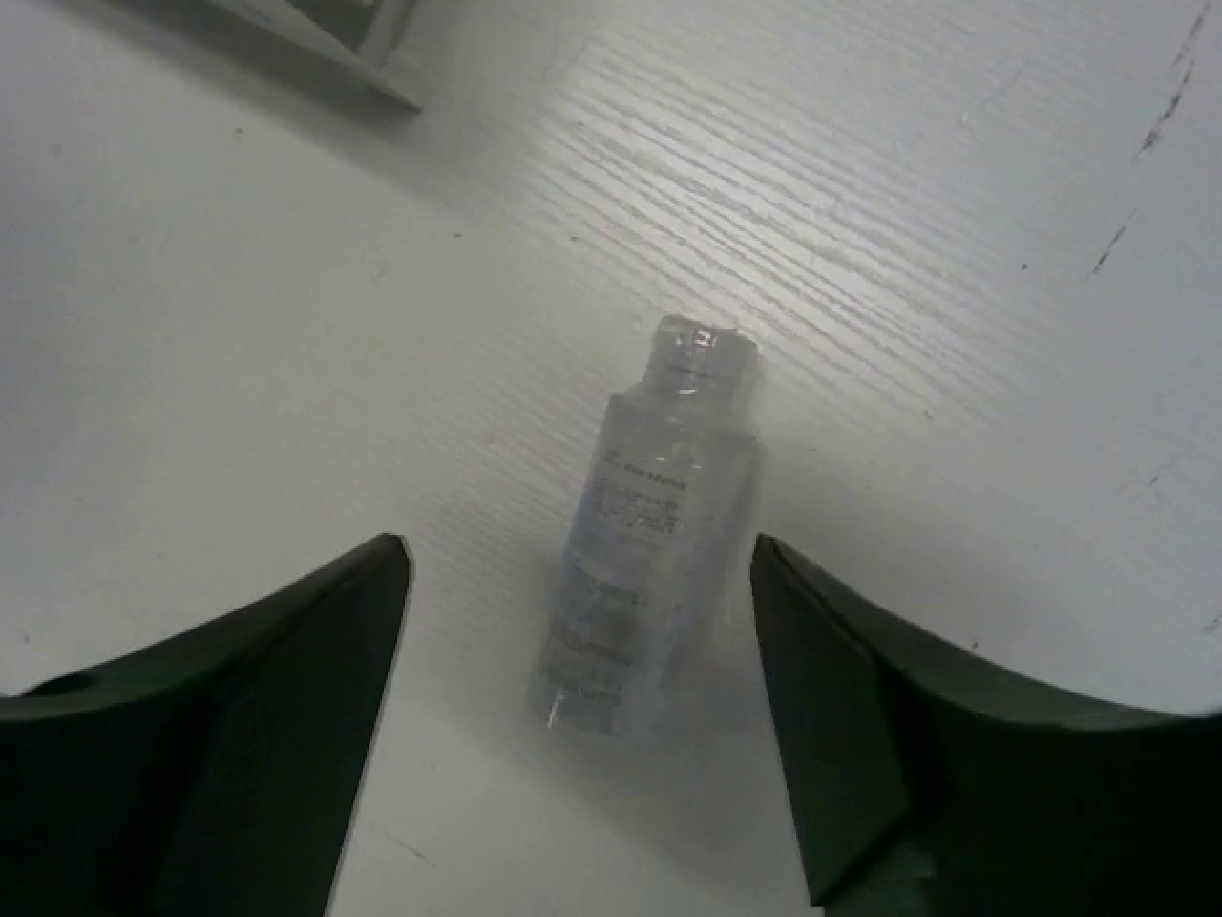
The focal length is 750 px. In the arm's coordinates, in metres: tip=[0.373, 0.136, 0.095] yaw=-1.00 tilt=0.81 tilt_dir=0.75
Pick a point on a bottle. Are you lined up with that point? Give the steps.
Bottle: at (652, 535)
Spot straight below the gripper: (620, 517)
Offset right in the image ≈ 0.009 m
Offset up in the image ≈ -0.005 m
Image right, in the arm's axes = (cos(yaw), sin(yaw)) = (cos(-1.00), sin(-1.00)) = (0.540, -0.841)
Image up, in the arm's axes = (-sin(yaw), cos(yaw)) = (0.841, 0.540)
Move = offset right · image right + offset up · image up = 0.009 · (0.540, -0.841) + (-0.005) · (0.841, 0.540) = (0.001, -0.010) m
Goal = tip + move = (0.373, 0.136) + (0.001, -0.010) = (0.374, 0.126) m
Length of the move = √(0.001² + (-0.010)²) = 0.010 m
Lined up (within 0.02 m)? 0.010 < 0.02, so yes
